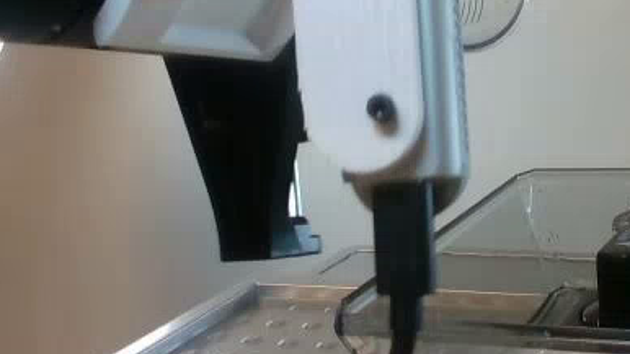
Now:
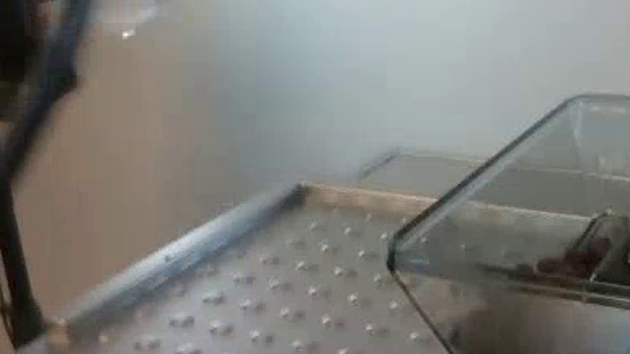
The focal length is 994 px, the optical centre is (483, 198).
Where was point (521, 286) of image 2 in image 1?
[479, 336]
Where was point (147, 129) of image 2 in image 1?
[108, 264]
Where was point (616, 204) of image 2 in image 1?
[571, 276]
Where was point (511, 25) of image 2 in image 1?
[468, 136]
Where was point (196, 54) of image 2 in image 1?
[156, 185]
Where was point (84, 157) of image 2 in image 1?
[43, 297]
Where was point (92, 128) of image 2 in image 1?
[51, 266]
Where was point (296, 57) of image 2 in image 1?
hidden
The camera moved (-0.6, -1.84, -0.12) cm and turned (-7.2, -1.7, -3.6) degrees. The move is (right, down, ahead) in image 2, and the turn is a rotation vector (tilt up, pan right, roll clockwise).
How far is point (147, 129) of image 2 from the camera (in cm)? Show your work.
Match in image 1: (108, 264)
Lens distortion: small
With the camera's turn undone = (108, 264) rotated by (7.2, 1.7, 3.6) degrees = (142, 116)
Parallax in y = 116 - 129 = -13 px
Pixels from centre = 116 - 198 = -82 px
Depth = (focal length * move down - pixels from centre * move ahead) / parallax = (994 * (-1.84) - (-82) * (-0.12)) / (-13) = (-1828.96 - 9.84) / (-13) = -1838.8 / (-13) = 141.4 cm
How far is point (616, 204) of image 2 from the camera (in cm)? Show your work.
Match in image 1: (571, 276)
Lens distortion: small
With the camera's turn undone = (571, 276) rotated by (7.2, 1.7, 3.6) degrees = (599, 157)
Parallax in y = 157 - 204 = -47 px
Pixels from centre = 157 - 198 = -41 px
Depth = (focal length * move down - pixels from centre * move ahead) / parallax = (994 * (-1.84) - (-41) * (-0.12)) / (-47) = (-1828.96 - 4.92) / (-47) = -1833.88 / (-47) = 39.0 cm
